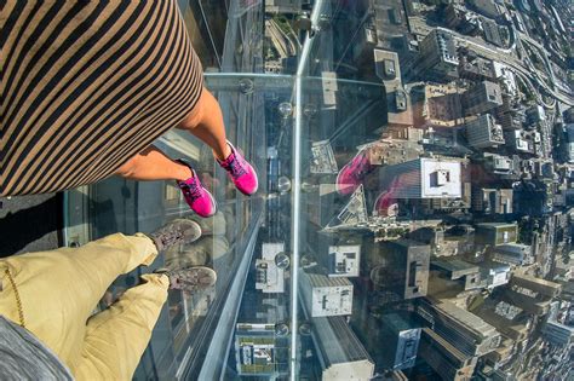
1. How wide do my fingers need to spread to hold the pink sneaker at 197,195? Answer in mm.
Looks like 87 mm.
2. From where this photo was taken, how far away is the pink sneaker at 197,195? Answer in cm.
The camera is 137.1 cm from the pink sneaker at 197,195.
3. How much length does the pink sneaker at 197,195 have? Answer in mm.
240 mm.
